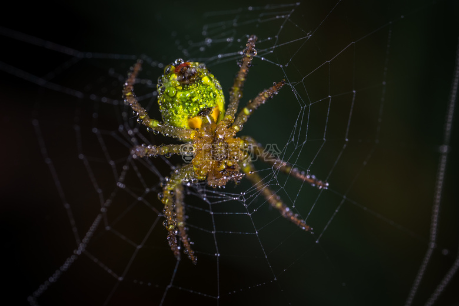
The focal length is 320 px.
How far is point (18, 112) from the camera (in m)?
0.03
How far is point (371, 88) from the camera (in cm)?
2.4
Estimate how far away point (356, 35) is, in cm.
2.3
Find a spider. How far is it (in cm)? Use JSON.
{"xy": [208, 139], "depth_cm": 2.2}
